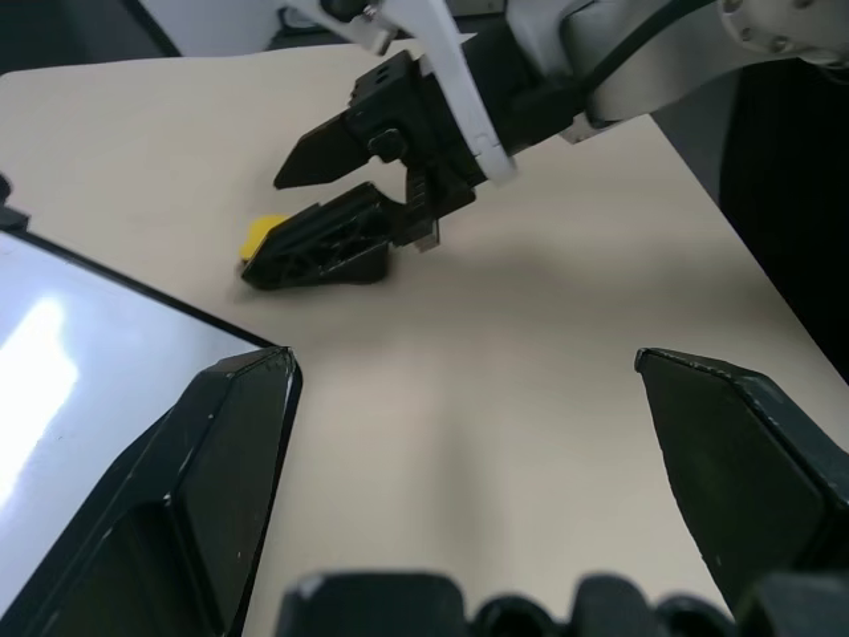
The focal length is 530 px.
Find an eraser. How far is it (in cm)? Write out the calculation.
Location: (258, 236)
Edges: (239, 255), (273, 215)
Size in the image = √((273 − 239)² + (255 − 215)²) = 52 px
True size ≈ 2.6 cm
Distance from the camera = focal length × true size / size in the image = 530 × 2.6 / 52 = 26.5 cm
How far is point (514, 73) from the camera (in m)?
0.199
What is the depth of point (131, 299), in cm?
19.0
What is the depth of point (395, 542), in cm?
17.4
